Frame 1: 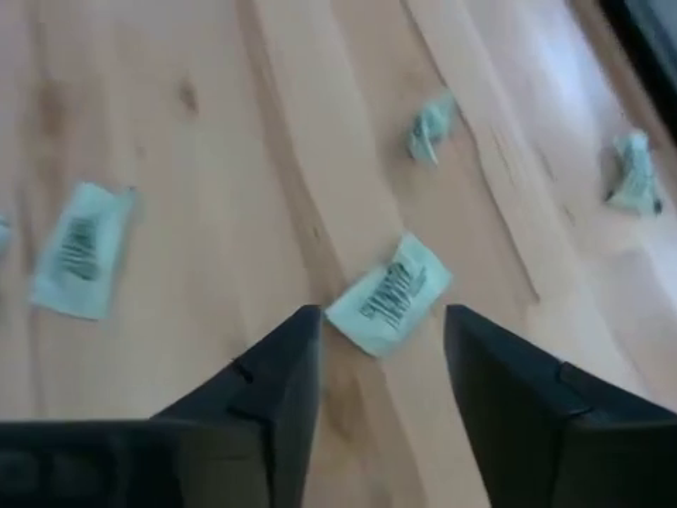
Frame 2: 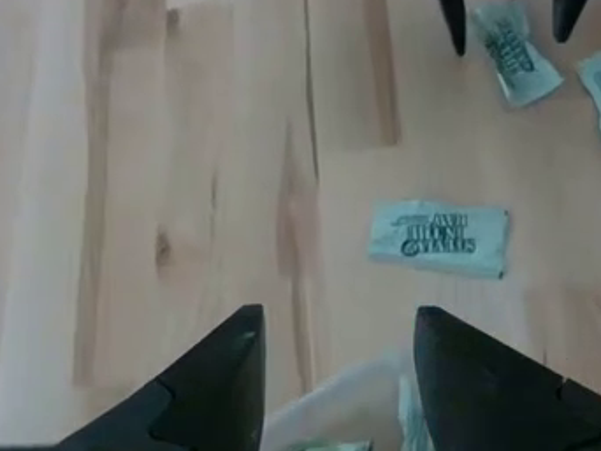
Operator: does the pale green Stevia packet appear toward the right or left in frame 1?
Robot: right
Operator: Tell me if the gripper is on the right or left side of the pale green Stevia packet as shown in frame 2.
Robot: left
